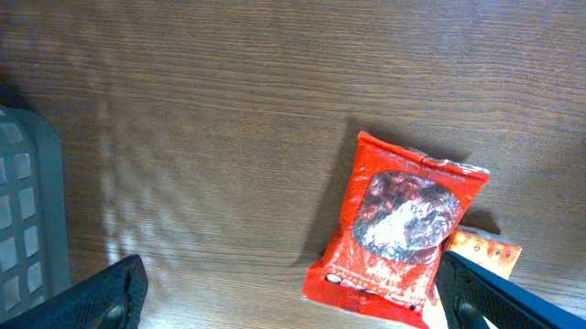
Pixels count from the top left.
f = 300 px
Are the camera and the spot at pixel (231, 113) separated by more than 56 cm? no
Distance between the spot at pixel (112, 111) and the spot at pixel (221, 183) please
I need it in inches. around 5.1 in
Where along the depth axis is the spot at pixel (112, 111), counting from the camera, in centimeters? around 29.2 cm
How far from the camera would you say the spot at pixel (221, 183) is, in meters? around 0.295 m
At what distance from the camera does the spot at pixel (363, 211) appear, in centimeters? around 25.6 cm
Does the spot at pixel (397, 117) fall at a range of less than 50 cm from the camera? yes
